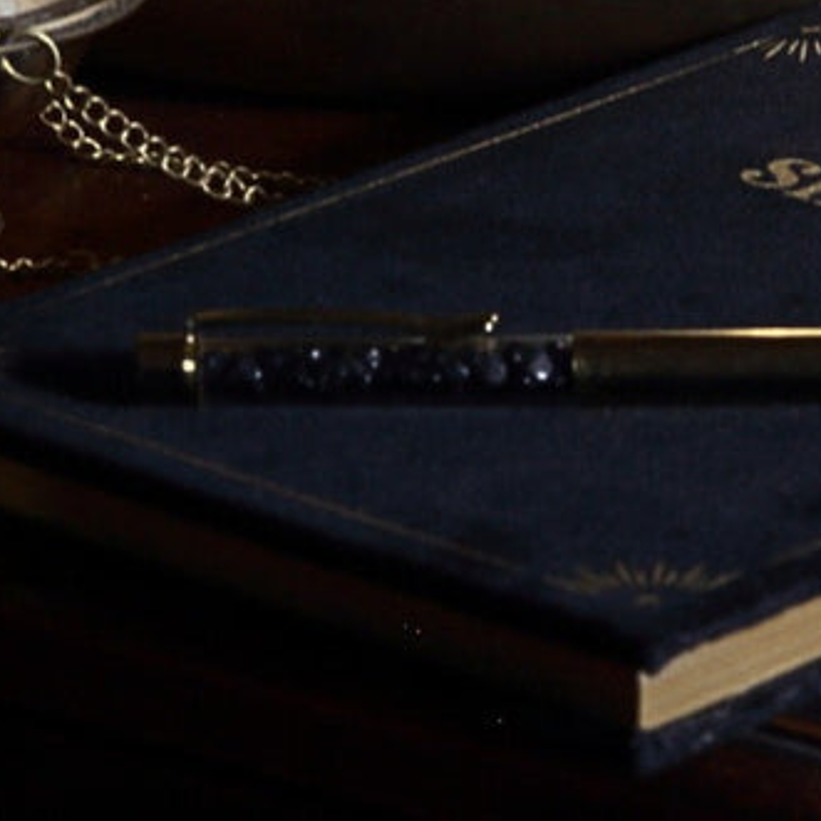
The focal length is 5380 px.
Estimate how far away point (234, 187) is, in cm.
82.9
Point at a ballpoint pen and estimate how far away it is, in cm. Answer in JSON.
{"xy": [603, 363], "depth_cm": 71.4}
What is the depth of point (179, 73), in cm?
86.4
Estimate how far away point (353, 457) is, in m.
0.70
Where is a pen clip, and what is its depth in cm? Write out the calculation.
Position in the image: (323, 328)
Edge pixels: (184, 333), (497, 323)
Span in pixels = sqrt((497 - 184)^2 + (333 - 323)^2) = 313 px
Actual span: about 4.2 cm
Distance = focal length * actual span / span in pixels = 5380 * 4.2 / 313 = 72.2 cm
